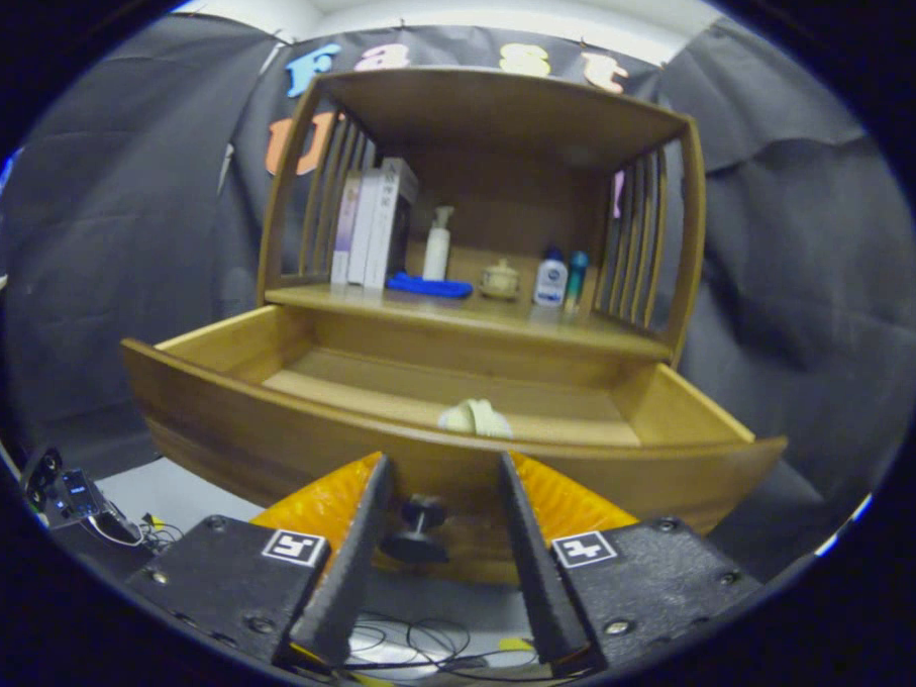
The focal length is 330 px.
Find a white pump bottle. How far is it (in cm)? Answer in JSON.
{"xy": [437, 246], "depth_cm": 64.1}
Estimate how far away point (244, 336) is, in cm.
31.0
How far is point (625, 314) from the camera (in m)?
0.515
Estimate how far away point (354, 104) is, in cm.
40.7
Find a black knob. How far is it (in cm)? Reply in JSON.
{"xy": [422, 515], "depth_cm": 13.0}
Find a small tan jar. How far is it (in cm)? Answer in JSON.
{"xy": [500, 280], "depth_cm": 61.2}
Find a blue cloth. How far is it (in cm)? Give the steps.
Location: (429, 285)
Endpoints: (389, 279), (469, 293)
Apparent span = sqrt((469 - 389)**2 + (293 - 279)**2) = 81 px
True span ~ 14.7 cm
Depth = focal length * true span / apparent span = 330 * 14.7 / 81 = 59.9 cm
